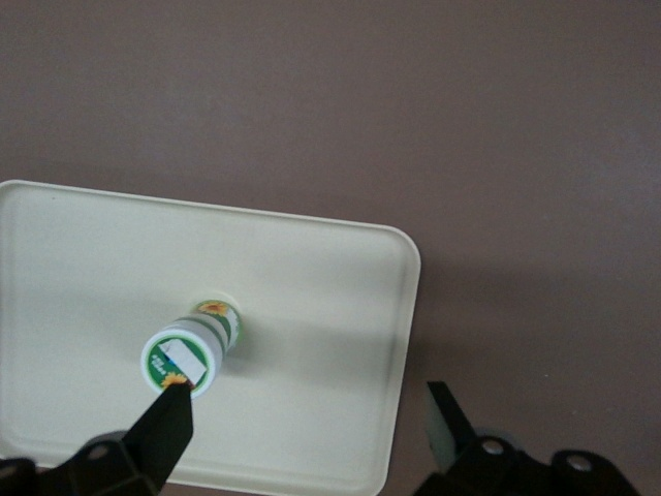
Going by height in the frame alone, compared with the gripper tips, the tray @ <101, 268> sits higher.
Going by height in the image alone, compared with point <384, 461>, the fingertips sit higher.
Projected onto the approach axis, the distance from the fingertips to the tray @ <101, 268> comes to 8.1 in.
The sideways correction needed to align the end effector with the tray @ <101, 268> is 8.0 in left.
